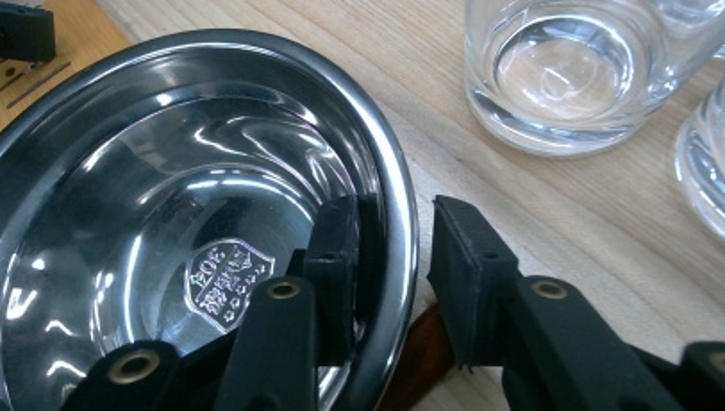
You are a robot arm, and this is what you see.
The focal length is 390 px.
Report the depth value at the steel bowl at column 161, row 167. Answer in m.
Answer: About 0.128 metres.
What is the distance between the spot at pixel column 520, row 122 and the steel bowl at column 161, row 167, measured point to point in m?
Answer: About 0.119 metres.
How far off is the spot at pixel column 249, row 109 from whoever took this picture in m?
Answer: About 0.115 metres.
